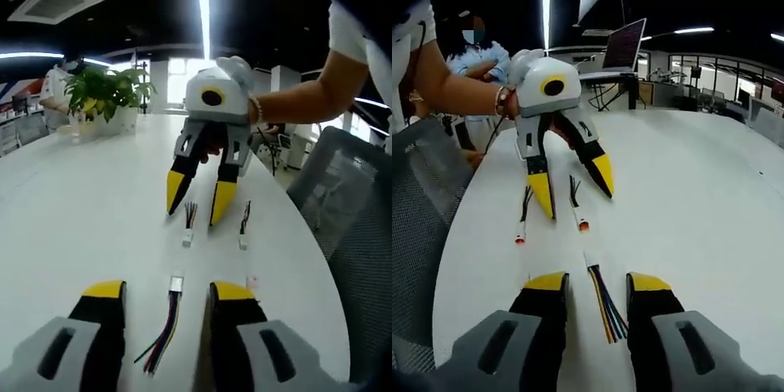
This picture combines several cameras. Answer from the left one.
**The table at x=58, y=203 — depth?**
Roughly 19.8 centimetres.

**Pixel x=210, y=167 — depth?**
Roughly 36.6 centimetres.

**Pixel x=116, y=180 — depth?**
Roughly 27.5 centimetres.

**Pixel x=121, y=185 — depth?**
Roughly 26.4 centimetres.

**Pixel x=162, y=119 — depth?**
Roughly 113.6 centimetres.

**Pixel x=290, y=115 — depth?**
Roughly 25.4 centimetres.

